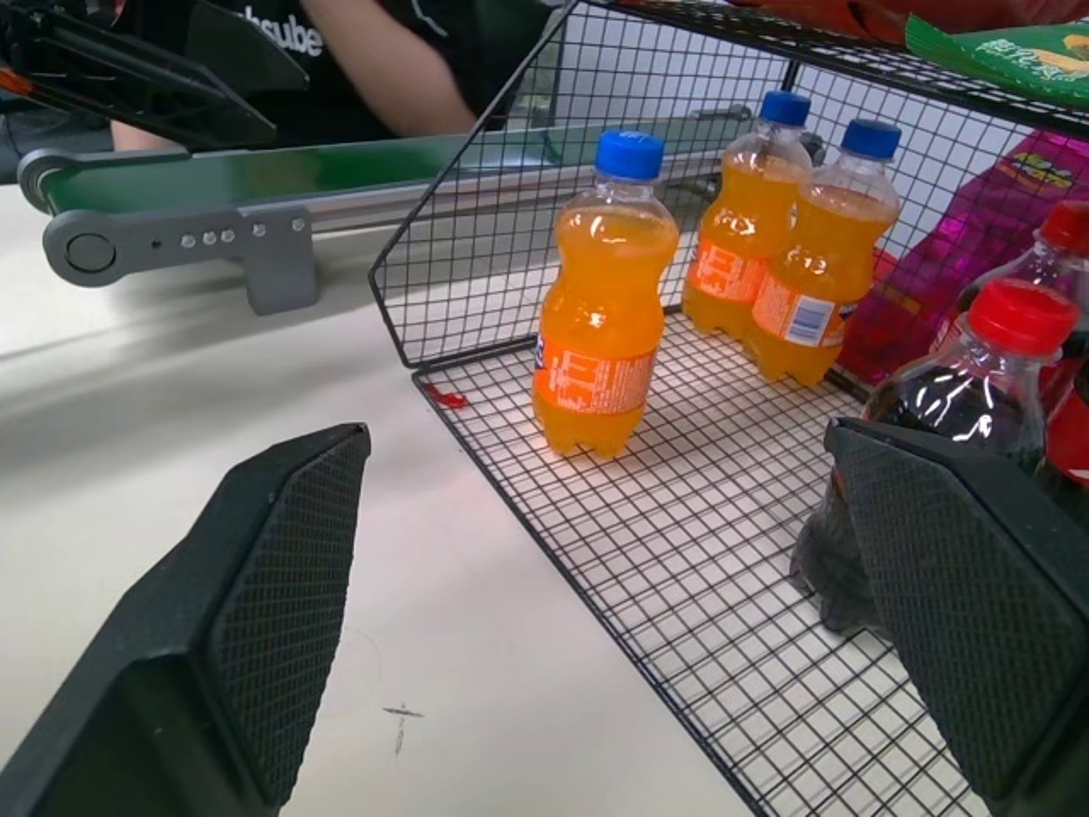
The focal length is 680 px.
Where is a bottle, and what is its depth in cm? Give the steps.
Position in the image: (601, 307)
Edges: (579, 449), (634, 132)
Size in the image = sqrt((634 - 579)^2 + (449 - 132)^2) = 322 px
True size ≈ 16.1 cm
Depth = focal length * true size / size in the image = 680 * 16.1 / 322 = 34.0 cm
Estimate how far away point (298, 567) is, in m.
0.073
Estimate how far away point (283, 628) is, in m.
0.069
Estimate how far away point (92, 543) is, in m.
0.298
